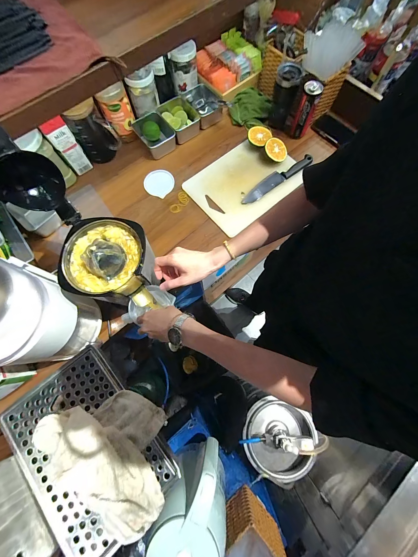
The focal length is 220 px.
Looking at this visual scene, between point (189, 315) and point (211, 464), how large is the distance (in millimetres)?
331

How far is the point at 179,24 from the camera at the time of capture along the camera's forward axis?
44.2 centimetres

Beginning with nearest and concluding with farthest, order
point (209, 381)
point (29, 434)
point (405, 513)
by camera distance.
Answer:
point (29, 434)
point (405, 513)
point (209, 381)

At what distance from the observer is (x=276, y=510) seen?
2.266ft

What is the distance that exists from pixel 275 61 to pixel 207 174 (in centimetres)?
42.6

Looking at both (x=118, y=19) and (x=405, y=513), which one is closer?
(x=118, y=19)

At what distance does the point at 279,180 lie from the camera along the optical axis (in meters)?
0.70

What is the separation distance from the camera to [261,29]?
78.6cm

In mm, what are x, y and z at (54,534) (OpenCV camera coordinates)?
(-195, 324, 277)

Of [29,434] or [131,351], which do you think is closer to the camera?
[29,434]

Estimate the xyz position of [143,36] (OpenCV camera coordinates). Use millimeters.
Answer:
(-127, -467, 424)

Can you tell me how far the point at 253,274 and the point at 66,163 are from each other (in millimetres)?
1117

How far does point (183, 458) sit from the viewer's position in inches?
22.93

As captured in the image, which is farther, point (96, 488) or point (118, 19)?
point (118, 19)

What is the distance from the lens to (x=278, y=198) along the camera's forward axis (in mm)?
686

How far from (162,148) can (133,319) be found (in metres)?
0.57

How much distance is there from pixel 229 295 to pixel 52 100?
1.21 metres

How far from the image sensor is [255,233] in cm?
41.8

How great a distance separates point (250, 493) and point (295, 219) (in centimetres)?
74.5

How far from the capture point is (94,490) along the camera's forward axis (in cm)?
26.8

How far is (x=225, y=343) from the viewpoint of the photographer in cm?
35.2

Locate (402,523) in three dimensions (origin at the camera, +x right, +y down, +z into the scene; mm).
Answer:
(420, 532, 475)

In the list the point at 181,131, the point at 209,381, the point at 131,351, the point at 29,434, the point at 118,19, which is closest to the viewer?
the point at 29,434
